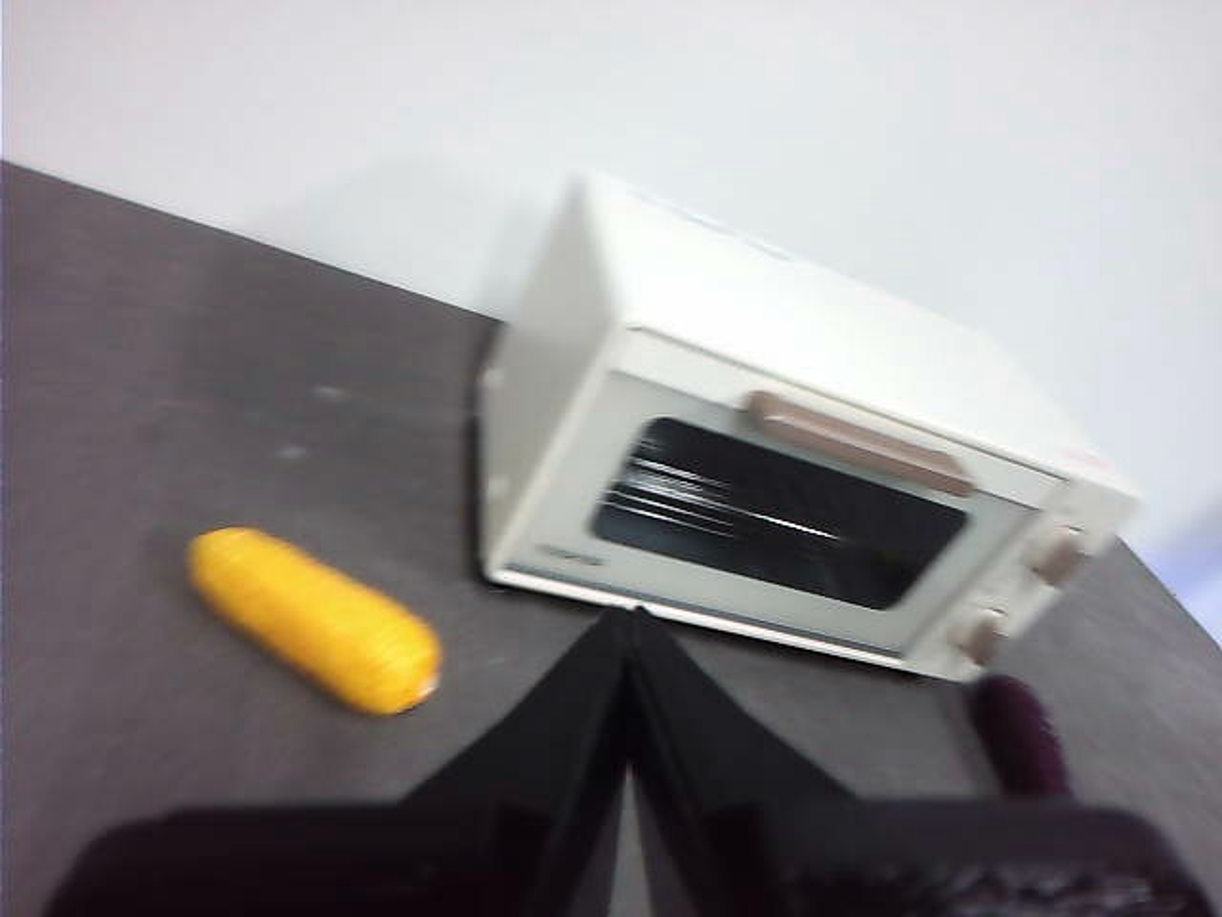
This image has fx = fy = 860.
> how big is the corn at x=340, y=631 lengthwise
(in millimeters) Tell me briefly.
About 135 millimeters, I think.
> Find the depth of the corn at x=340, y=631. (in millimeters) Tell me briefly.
Its depth is about 397 millimeters.
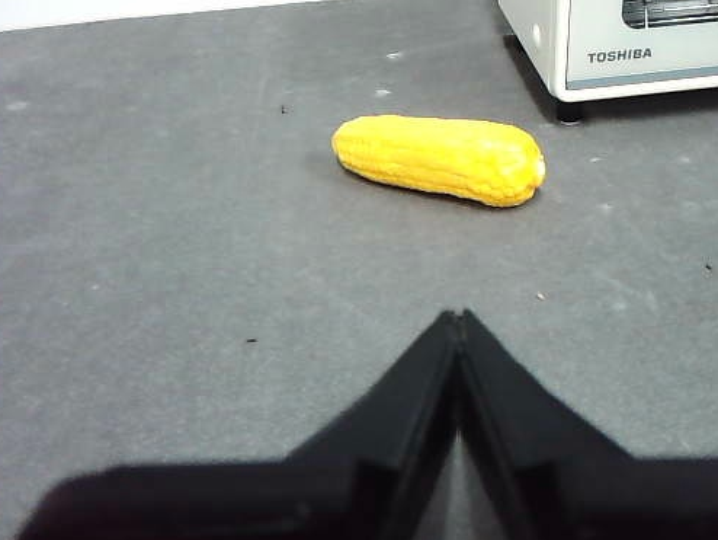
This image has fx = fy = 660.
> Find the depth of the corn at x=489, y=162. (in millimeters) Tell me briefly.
Its depth is about 351 millimeters.
